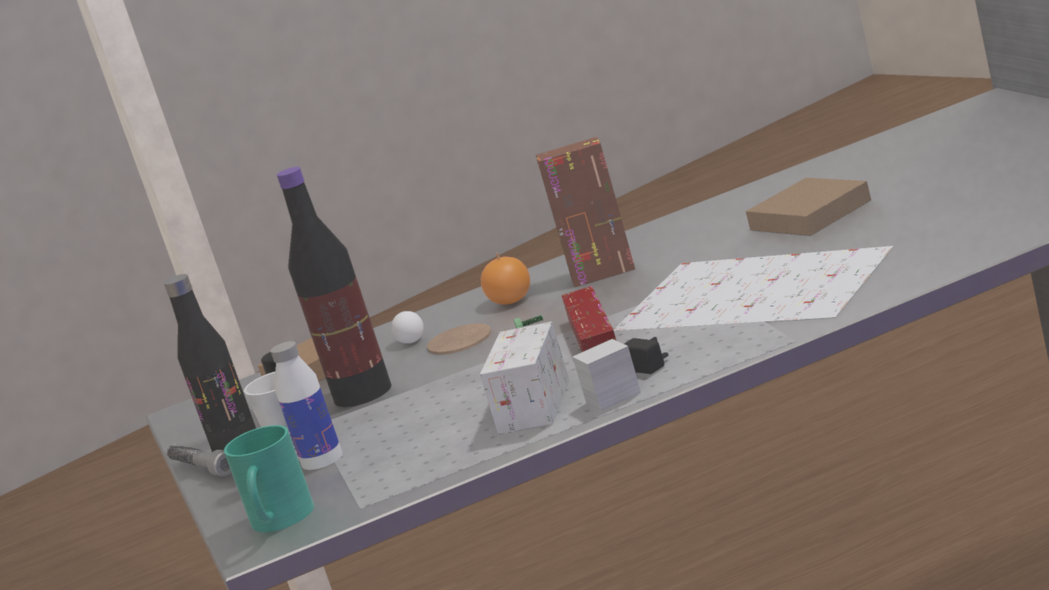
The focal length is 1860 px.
Query: From this vantage point, how far off is the bottle seen at column 207, row 369? (in meters) Digits only.
Result: 2.22
Query: From this vantage point, how far off is point column 291, row 463? (in meters) Digits only.
Result: 2.02
Query: From this vantage point, how far off is the box seen at column 524, row 378? (in meters) Digits only.
Result: 2.07
Query: From this vantage point, how far off is point column 501, row 427? (in meters) Digits only.
Result: 2.10
